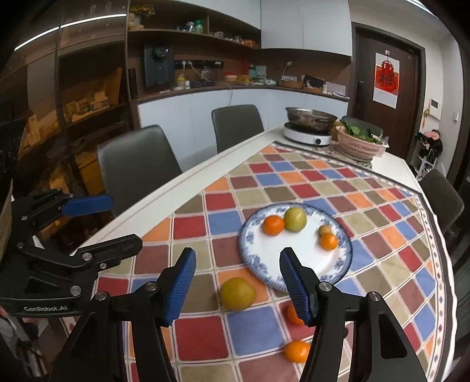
Q: Tell me whether the yellow-green fruit seen at [237, 294] needs to go down or up in the image to reach the orange mandarin.
A. down
B. up
A: B
Q: Is the orange mandarin slimmer than 3cm?
A. No
B. Yes
A: A
Q: To reach the yellow-green fruit seen at [237, 294], which way would the small brownish fruit seen at [324, 229] need to slide across the image, right or left?
A. left
B. right
A: A
Q: Would getting the small brownish fruit seen at [324, 229] to the yellow-green fruit seen at [237, 294] involve moving it closer to the camera or farther from the camera?
A. closer
B. farther
A: A
Q: Which 3D move takes the small brownish fruit seen at [324, 229] to the orange mandarin seen at [273, 225], stated as camera left/right, up/down and forward/back distances?
A. 10.2cm to the left, 1.1cm up and 0.4cm forward
B. 10.2cm to the right, 1.1cm up and 0.4cm forward
A: A
